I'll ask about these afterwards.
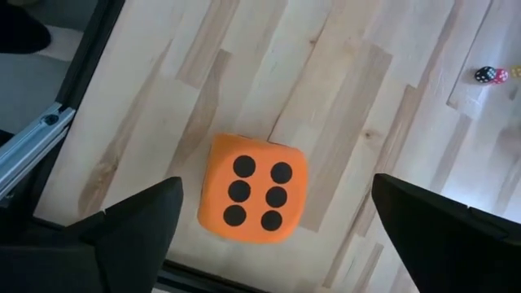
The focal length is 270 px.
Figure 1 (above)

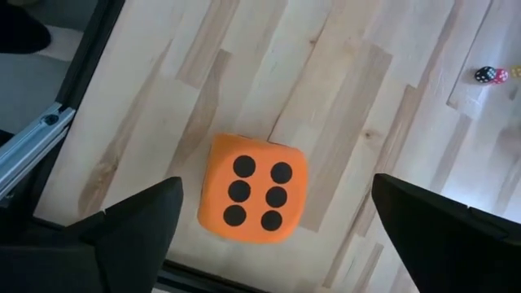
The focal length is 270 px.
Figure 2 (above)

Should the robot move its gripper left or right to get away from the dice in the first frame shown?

Left

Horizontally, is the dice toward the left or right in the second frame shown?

Right

